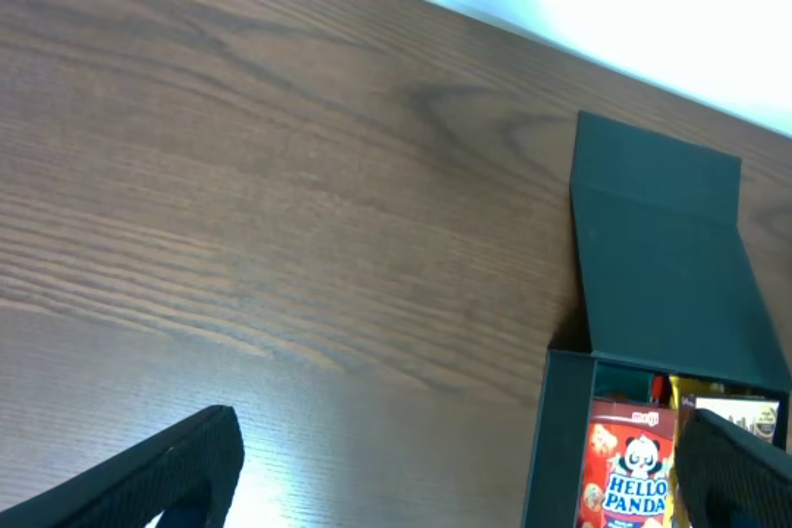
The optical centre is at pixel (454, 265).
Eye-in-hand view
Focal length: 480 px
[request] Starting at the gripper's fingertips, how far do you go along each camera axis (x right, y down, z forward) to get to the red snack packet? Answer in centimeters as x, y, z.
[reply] (13.3, 10.5, 26.3)
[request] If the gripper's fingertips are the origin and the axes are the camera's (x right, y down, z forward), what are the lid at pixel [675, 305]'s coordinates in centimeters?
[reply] (19.6, 0.3, 32.6)
